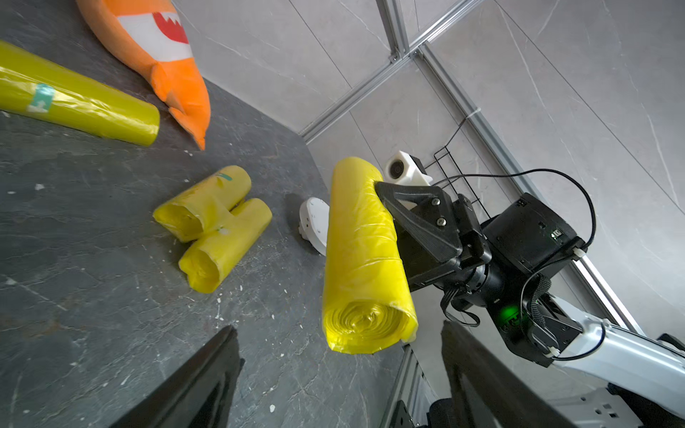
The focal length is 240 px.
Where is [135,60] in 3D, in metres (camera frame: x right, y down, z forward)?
(-0.276, -0.180, 0.319)

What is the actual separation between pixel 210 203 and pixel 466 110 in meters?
0.687

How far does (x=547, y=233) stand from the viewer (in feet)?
0.721

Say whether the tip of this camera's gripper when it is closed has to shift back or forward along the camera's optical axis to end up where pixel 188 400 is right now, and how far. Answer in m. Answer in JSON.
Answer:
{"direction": "back", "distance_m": 0.029}

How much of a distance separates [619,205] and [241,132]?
2.866 ft

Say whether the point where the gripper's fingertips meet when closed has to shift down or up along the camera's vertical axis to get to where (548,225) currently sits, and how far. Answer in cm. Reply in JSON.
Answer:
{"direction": "up", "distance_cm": 3.2}

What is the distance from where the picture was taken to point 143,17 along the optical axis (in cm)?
29.9

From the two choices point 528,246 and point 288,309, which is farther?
point 288,309

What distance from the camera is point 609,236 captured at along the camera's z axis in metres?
0.556

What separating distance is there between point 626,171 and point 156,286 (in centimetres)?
91.1

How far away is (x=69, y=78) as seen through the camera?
22.2cm

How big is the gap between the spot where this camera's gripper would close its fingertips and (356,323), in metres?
0.030

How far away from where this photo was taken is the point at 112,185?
0.250m

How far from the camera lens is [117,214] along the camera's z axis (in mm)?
239

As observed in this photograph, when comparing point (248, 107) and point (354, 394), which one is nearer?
point (354, 394)

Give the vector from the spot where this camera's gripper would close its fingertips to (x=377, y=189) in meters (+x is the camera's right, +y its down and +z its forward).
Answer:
(0.027, -0.061, 0.085)

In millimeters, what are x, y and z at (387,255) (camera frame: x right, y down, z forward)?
(25, 26, 131)

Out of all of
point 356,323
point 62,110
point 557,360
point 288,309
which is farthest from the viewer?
point 288,309

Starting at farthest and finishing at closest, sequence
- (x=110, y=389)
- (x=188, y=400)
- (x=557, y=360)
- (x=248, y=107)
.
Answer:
(x=248, y=107) → (x=557, y=360) → (x=110, y=389) → (x=188, y=400)

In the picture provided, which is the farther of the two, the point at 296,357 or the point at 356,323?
the point at 296,357

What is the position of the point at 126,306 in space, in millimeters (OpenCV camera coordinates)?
(-189, 84, 210)

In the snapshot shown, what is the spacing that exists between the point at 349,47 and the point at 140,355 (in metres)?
0.723

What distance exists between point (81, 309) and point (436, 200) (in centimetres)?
29.6

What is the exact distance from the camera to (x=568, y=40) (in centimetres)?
61.1

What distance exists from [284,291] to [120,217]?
22.6cm

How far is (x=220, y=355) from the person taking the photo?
0.082m

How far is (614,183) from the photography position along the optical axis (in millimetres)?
559
